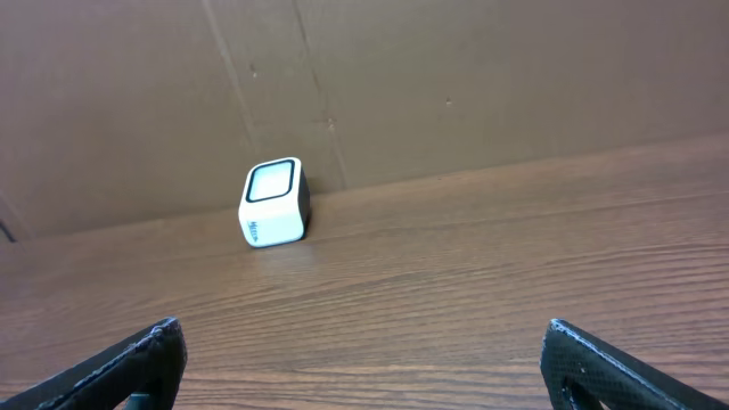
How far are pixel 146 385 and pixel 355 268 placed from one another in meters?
0.371

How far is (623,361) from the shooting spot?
0.069m

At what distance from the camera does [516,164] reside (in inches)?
23.49

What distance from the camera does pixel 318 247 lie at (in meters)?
0.510

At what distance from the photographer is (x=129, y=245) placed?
2.201 feet

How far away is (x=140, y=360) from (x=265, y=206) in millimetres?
458

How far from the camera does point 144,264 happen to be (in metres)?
0.589

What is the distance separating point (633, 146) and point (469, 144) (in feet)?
0.797

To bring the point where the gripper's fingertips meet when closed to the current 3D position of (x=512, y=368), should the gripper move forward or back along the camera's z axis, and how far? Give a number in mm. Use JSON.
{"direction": "forward", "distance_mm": 186}

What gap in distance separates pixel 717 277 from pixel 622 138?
0.313 m

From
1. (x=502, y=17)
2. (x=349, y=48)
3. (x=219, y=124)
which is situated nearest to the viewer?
(x=502, y=17)

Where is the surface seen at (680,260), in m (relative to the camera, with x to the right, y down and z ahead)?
(0.294, 0.052, 0.337)

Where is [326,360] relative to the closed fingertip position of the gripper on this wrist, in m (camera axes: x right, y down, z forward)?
(-0.031, 0.105, 0.234)

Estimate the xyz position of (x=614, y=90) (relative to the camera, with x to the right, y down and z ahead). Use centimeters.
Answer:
(36.9, -16.4, 53.3)

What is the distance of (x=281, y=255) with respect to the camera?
51.3cm

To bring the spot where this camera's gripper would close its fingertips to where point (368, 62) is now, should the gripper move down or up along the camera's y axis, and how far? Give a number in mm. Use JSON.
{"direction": "up", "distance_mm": 253}

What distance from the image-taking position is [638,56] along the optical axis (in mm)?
510

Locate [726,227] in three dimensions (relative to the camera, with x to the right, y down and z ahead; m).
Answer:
(0.360, 0.023, 0.361)

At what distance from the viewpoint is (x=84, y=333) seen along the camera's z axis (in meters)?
0.455

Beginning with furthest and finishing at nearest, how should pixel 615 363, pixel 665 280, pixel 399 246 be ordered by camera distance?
pixel 399 246, pixel 665 280, pixel 615 363

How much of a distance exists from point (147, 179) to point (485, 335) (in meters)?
0.699

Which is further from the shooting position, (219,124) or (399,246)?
(219,124)

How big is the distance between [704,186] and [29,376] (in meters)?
0.801

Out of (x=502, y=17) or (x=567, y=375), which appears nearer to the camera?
(x=567, y=375)

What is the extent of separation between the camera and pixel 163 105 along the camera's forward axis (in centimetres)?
65.7

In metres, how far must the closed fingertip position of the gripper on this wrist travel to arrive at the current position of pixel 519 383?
0.229

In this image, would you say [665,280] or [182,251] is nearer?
[665,280]
